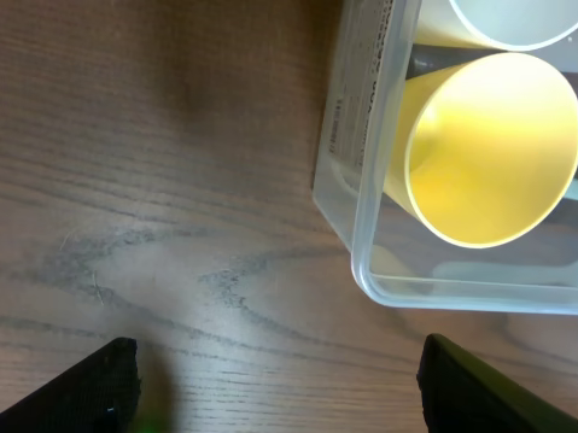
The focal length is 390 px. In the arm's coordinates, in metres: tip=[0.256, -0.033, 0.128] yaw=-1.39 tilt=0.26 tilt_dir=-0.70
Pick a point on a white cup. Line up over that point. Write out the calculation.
White cup: pixel (504, 24)
Where the gripper would land: (220, 206)
Error right in the picture: about 0.097 m
Error up in the picture: about 0.088 m
Picture right, in the arm's axes = (cos(yaw), sin(yaw)) = (cos(-1.39), sin(-1.39)) = (0.180, -0.984)
Picture up, in the arm's axes = (-sin(yaw), cos(yaw)) = (0.984, 0.180)
Move = error right * picture right + error up * picture up = 0.097 * (0.180, -0.984) + 0.088 * (0.984, 0.180) = (0.104, -0.080) m
Target = tip + move = (0.256, -0.033) + (0.104, -0.080) = (0.360, -0.113) m
Length of the move = sqrt(0.104^2 + (-0.080)^2) = 0.131 m
Already lined up (within 0.02 m)? 0.131 >= 0.02, so no
